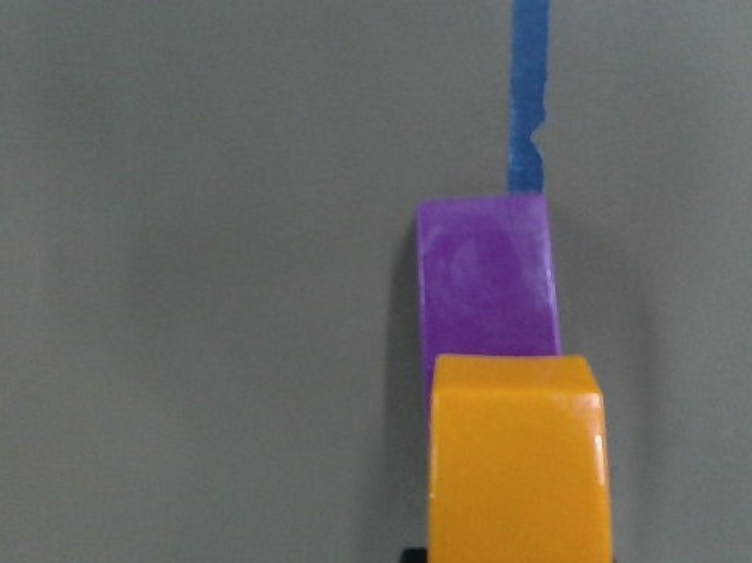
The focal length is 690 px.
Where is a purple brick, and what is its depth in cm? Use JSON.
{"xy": [487, 283], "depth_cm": 17.3}
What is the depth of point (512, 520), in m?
0.126
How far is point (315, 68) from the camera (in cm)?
19.1
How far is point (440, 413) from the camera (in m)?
0.131
